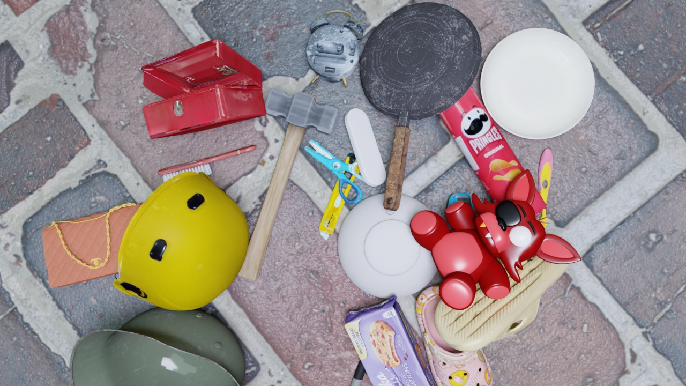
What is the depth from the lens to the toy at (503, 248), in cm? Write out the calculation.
Edge pixels: (440, 298), (568, 242)
Physical size parallel to the image plane ≈ 20.5 cm
Size in the image = sqrt((568 - 440)^2 + (298 - 242)^2) = 140 px
Focal length ≈ 490 px
Distance = focal length * physical size / size in the image = 490 * 20.5 / 140 = 71.8 cm
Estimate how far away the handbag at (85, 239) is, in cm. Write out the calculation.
Edge pixels: (42, 232), (138, 208)
Physical size parallel to the image plane ≈ 16.7 cm
Size in the image = sqrt((138 - 42)^2 + (232 - 208)^2) = 99 px
Distance = focal length * physical size / size in the image = 490 * 16.7 / 99 = 82.7 cm
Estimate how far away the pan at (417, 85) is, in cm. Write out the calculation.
Edge pixels: (480, 40), (383, 203)
Physical size parallel to the image plane ≈ 29.9 cm
Size in the image = sqrt((480 - 383)^2 + (203 - 40)^2) = 190 px
Distance = focal length * physical size / size in the image = 490 * 29.9 / 190 = 77.1 cm
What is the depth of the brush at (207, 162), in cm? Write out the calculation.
Edge pixels: (158, 173), (256, 148)
Physical size parallel to the image plane ≈ 17.1 cm
Size in the image = sqrt((256 - 158)^2 + (173 - 148)^2) = 101 px
Distance = focal length * physical size / size in the image = 490 * 17.1 / 101 = 83.0 cm
